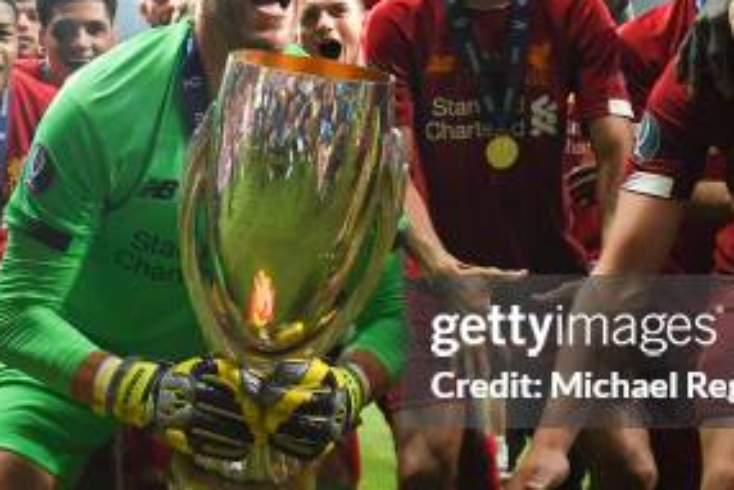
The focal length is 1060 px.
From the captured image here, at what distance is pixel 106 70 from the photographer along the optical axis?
2.00 m

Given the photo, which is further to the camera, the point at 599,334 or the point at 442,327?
the point at 442,327

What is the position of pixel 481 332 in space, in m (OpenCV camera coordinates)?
(0.25, 0.19, 2.43)

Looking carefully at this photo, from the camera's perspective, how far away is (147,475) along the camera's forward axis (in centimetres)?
299

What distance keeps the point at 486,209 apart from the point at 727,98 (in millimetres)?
868

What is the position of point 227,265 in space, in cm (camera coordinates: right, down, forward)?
(-18, 3, 134)

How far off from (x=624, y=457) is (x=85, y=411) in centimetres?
126

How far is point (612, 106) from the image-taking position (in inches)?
114

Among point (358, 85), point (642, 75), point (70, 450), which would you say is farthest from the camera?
point (642, 75)

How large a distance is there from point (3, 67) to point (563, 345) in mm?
1820

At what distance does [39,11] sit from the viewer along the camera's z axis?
3616mm

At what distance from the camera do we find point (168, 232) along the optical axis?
6.51 ft

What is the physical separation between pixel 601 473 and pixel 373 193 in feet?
4.73

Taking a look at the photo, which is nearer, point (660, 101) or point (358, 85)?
point (358, 85)

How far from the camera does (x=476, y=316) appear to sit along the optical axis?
7.92 feet

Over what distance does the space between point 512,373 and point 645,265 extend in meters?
0.57

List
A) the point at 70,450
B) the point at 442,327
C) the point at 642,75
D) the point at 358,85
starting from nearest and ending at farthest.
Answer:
the point at 358,85
the point at 70,450
the point at 442,327
the point at 642,75

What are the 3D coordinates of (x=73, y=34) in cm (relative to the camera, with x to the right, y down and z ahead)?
(-101, -72, 351)

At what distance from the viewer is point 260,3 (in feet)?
6.02

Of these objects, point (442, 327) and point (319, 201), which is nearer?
point (319, 201)

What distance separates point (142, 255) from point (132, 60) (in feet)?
1.26

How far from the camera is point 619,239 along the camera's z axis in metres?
2.14

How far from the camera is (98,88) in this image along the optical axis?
1960 millimetres
